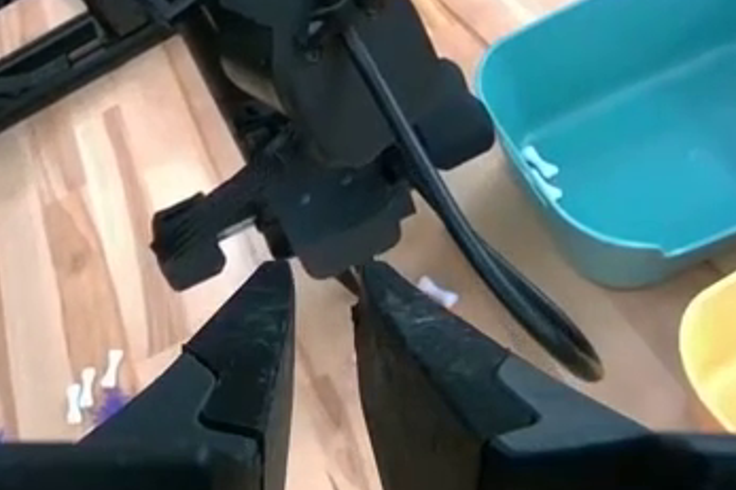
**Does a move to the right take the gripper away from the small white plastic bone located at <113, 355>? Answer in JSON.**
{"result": true}

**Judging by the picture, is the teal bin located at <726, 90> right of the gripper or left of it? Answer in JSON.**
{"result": "right"}

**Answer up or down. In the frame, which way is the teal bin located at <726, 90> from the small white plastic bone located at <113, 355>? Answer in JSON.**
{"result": "up"}

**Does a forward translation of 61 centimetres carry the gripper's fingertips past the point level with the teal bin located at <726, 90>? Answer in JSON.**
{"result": true}

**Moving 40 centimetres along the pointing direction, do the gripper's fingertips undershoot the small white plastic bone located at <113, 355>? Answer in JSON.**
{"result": false}

